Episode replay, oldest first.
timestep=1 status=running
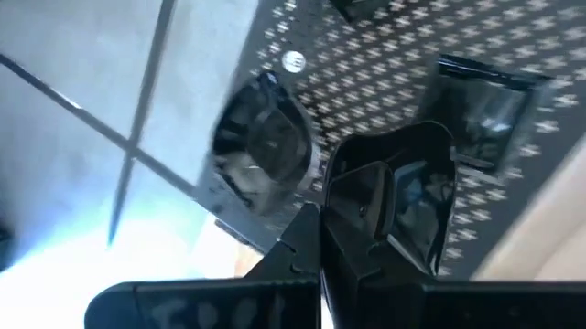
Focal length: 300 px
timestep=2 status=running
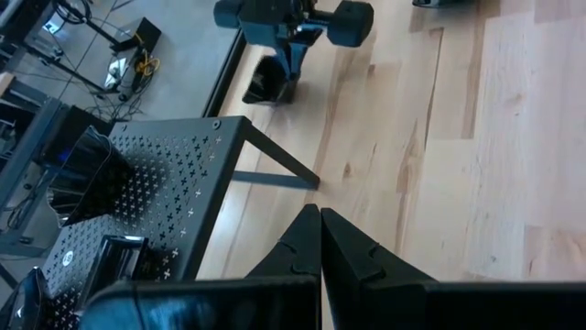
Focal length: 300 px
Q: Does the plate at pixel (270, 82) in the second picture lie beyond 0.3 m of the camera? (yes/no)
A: yes
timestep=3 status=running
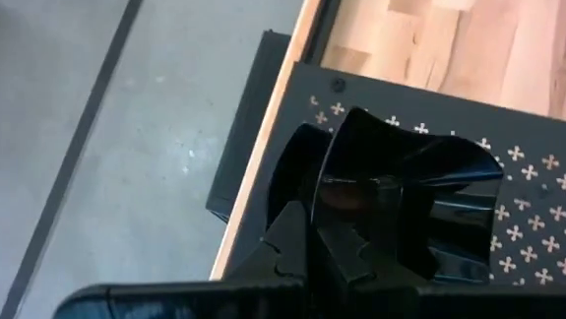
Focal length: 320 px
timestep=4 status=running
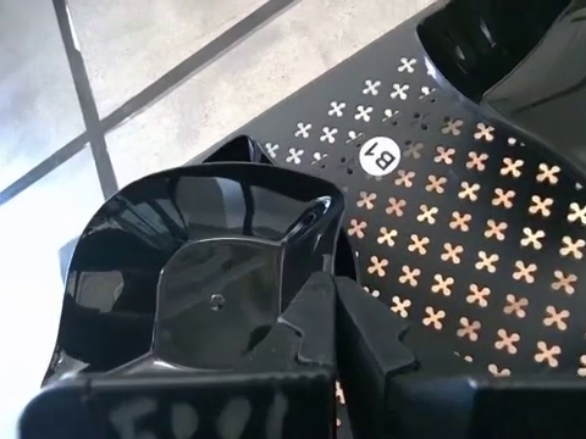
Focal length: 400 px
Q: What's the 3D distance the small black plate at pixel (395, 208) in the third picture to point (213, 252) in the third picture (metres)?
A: 1.17 m
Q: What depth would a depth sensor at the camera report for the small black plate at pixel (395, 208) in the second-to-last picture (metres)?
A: Approximately 0.13 m.
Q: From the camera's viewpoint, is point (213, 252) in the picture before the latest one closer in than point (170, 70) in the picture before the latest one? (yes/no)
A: yes
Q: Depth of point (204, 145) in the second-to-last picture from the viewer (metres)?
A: It's roughly 1.30 m from the lens.
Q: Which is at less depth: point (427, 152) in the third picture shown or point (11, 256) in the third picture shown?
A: That's point (427, 152) in the third picture shown.
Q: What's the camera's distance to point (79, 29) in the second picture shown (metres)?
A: Roughly 3.99 m from the viewpoint.
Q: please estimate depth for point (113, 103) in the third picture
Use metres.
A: 1.42 m, roughly.
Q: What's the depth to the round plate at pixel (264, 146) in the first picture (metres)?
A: The camera is 0.22 m from the round plate at pixel (264, 146) in the first picture.
